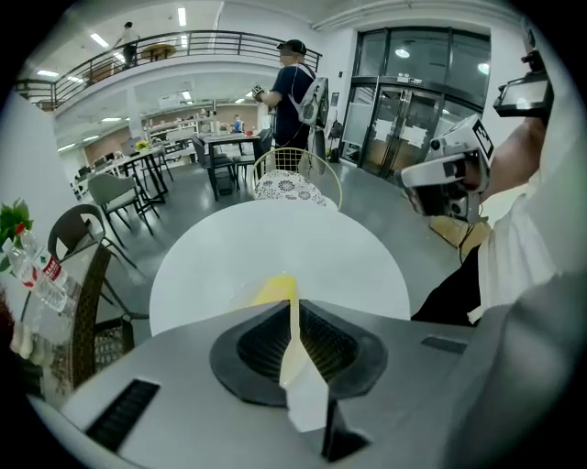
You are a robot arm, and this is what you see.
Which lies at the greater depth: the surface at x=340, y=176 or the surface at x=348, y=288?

The surface at x=340, y=176

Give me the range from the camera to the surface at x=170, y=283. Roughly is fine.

197 mm

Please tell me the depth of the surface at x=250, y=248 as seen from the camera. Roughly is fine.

290 mm

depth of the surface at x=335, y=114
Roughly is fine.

3207 mm

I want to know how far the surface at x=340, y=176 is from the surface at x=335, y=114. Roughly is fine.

2193 mm

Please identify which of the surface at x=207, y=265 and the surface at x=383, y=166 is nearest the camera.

The surface at x=207, y=265

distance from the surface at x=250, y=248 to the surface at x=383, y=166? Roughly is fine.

4191 mm

